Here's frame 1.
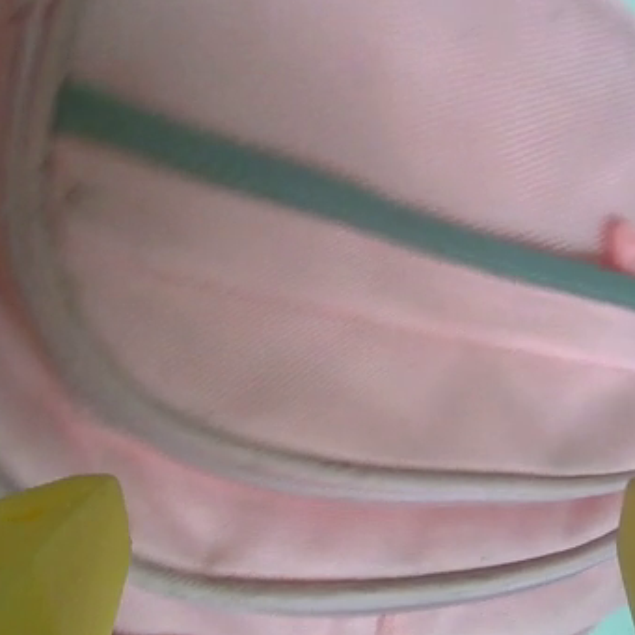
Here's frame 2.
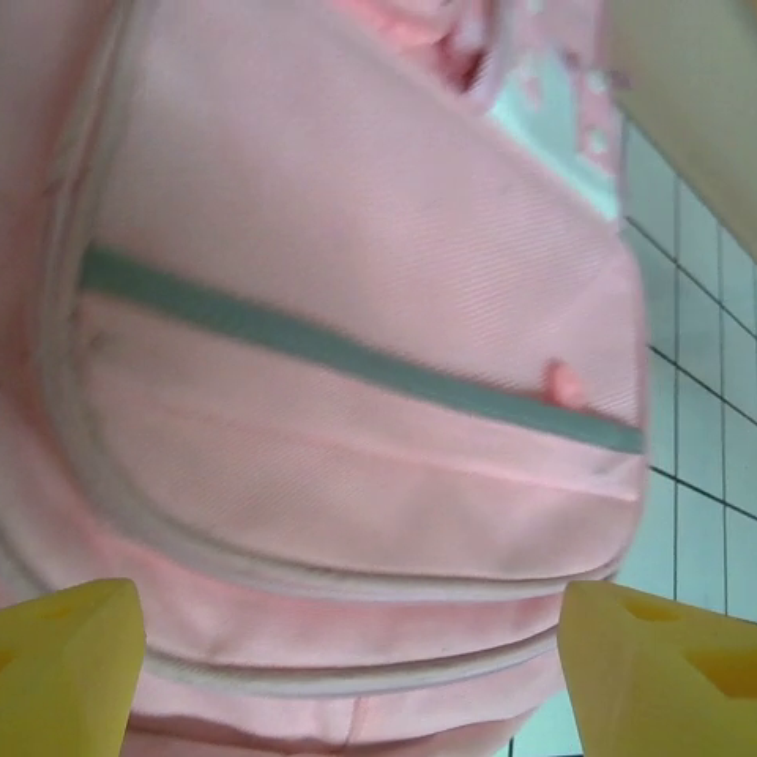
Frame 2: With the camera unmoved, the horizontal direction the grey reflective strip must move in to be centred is right.
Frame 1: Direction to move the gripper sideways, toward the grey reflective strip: left.
